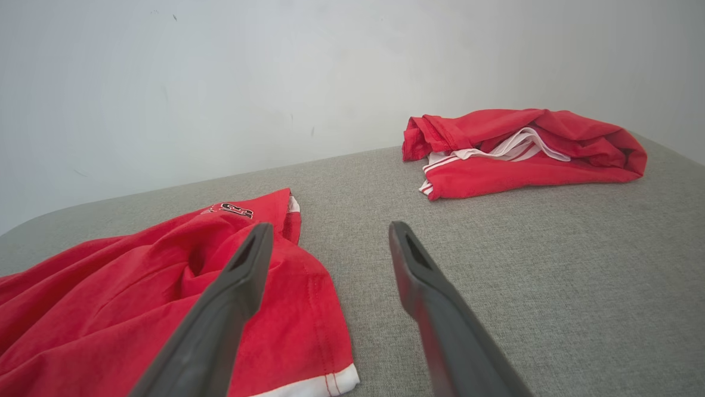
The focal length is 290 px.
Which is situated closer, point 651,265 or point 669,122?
point 651,265

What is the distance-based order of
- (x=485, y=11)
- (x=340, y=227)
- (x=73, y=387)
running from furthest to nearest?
(x=485, y=11) > (x=340, y=227) > (x=73, y=387)

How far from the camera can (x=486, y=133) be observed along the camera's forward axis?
0.300 metres

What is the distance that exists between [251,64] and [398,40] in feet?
0.833

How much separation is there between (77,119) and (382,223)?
2.194 feet

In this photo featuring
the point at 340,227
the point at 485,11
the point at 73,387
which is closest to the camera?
the point at 73,387

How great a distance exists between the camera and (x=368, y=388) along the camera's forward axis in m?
0.147

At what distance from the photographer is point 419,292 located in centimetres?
7.8

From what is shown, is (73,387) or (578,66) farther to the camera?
(578,66)

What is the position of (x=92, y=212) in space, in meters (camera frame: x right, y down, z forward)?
(-0.345, 0.018, 0.370)

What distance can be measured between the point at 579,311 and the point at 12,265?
1.677 feet

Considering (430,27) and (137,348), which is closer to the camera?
(137,348)

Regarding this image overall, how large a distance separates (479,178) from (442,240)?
8.1 cm

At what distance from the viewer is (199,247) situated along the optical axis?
0.220m

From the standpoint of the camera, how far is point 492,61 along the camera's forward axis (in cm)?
52.3

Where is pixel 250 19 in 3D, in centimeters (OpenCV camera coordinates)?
(-16.6, -29.2, 49.4)

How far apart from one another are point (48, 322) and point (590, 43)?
0.762 meters

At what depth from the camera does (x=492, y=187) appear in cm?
27.3

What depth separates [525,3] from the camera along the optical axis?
483 millimetres

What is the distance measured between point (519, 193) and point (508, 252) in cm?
8.1

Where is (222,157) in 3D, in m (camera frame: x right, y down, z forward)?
(-0.266, -0.084, 0.602)

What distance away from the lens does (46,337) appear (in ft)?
0.562

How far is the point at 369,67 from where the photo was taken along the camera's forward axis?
531mm
